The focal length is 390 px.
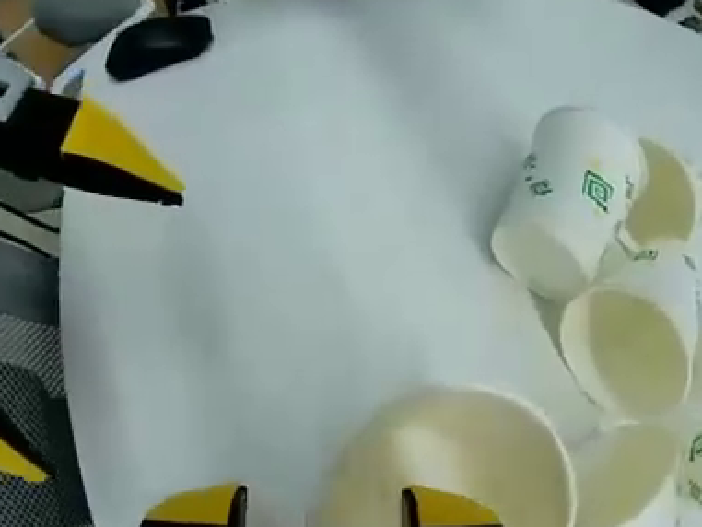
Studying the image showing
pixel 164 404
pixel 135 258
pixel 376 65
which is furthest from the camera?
pixel 376 65

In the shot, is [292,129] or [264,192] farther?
[292,129]

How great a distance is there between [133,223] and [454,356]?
19.4 cm

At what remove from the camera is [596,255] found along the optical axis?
0.151 metres

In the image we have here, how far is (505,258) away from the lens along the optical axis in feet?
0.609

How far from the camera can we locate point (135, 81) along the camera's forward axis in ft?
0.881

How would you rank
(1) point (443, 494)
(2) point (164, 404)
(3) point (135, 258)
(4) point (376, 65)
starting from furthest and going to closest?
1. (4) point (376, 65)
2. (3) point (135, 258)
3. (2) point (164, 404)
4. (1) point (443, 494)

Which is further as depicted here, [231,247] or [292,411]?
[231,247]

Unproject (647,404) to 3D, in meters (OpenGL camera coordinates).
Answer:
(0.144, -0.061, -0.136)

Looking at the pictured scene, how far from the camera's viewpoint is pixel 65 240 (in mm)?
201

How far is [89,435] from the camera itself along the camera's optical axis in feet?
0.499

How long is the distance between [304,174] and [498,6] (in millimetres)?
325

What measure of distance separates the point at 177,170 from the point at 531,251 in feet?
0.678

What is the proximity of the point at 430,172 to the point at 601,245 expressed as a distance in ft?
0.355

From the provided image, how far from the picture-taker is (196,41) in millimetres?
269

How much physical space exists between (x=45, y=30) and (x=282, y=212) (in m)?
0.949

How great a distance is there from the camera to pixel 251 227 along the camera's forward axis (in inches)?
8.04

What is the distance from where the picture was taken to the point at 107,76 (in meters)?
0.277

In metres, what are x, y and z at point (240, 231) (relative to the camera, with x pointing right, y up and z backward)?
(-0.059, 0.018, -0.203)

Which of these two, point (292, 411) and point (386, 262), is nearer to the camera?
point (292, 411)

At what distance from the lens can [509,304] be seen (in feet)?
0.619

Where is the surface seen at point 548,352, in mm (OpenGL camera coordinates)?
(103, -44, -178)

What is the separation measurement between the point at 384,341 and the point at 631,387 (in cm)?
12.8
